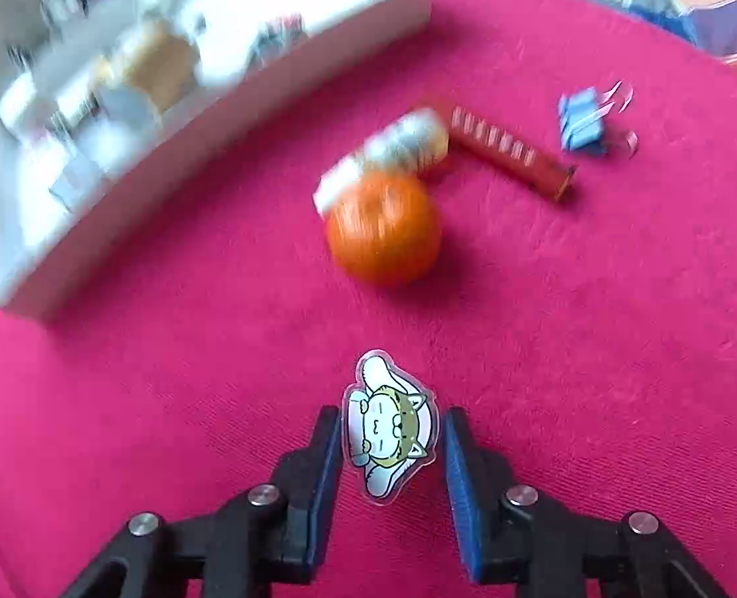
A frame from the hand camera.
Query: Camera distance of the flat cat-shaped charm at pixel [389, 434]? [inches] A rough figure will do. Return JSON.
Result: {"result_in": 5}
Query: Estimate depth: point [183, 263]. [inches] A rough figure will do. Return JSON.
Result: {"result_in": 7}
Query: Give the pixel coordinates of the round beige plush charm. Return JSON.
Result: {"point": null}
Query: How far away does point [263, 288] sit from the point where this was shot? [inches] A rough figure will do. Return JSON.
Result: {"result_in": 6}
